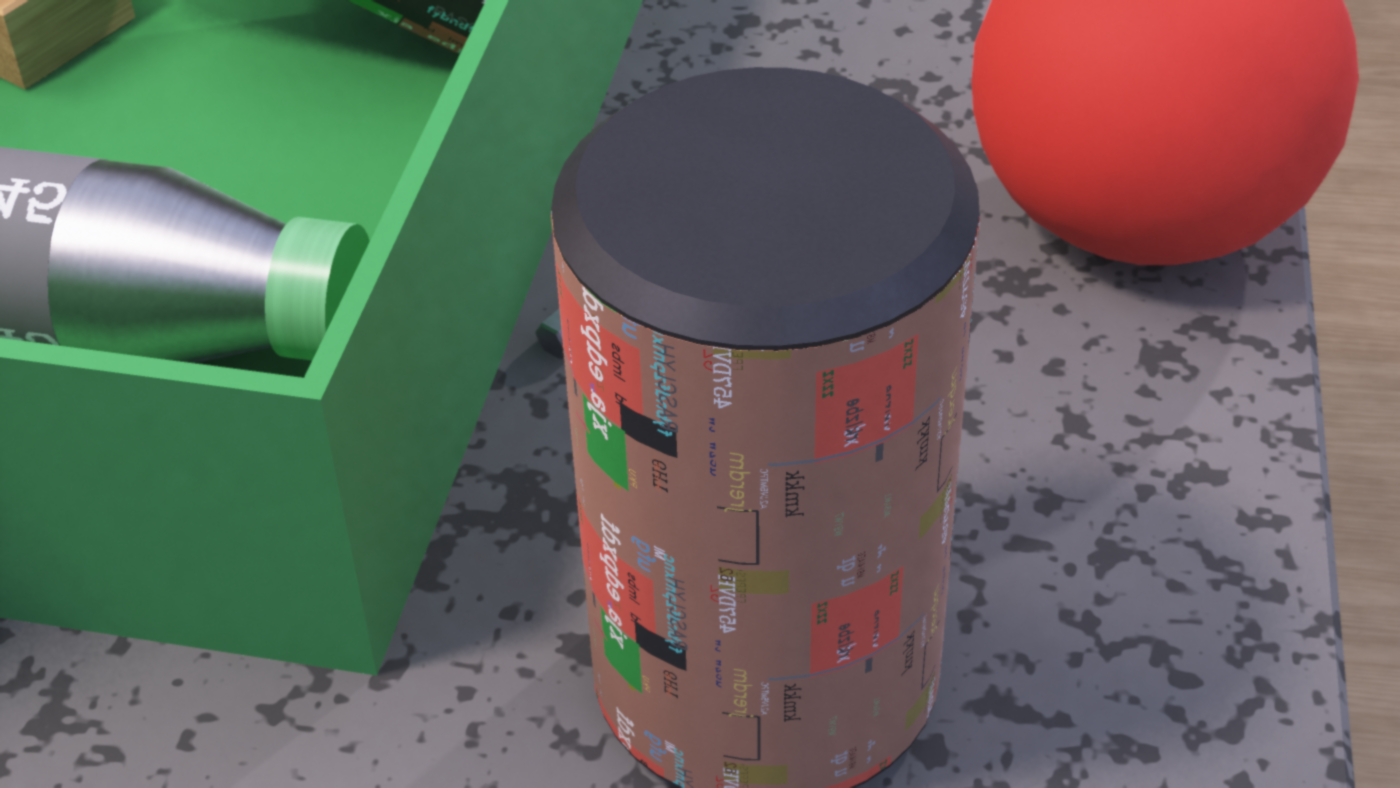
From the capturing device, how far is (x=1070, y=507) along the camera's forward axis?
447 millimetres

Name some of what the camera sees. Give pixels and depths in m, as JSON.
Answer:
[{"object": "can", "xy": [766, 419], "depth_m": 0.322}]

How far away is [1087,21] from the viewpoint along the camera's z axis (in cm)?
45.2

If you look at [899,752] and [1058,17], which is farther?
[1058,17]

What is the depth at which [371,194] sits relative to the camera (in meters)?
0.520

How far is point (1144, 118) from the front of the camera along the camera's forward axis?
0.448m

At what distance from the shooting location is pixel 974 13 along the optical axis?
22.57 inches

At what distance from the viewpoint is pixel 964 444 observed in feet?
1.511

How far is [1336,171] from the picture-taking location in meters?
1.654

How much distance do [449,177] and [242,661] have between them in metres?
0.103

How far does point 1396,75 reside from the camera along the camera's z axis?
173.9 centimetres

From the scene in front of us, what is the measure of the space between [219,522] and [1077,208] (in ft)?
0.637

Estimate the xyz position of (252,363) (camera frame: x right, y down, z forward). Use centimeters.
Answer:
(-9.9, -0.7, 47.9)

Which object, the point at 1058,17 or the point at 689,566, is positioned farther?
the point at 1058,17

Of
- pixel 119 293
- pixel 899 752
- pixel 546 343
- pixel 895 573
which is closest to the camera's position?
pixel 895 573

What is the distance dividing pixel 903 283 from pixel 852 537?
0.158ft

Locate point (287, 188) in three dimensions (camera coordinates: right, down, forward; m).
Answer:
(-0.099, -0.049, 0.523)

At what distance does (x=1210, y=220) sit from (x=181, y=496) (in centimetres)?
22.0
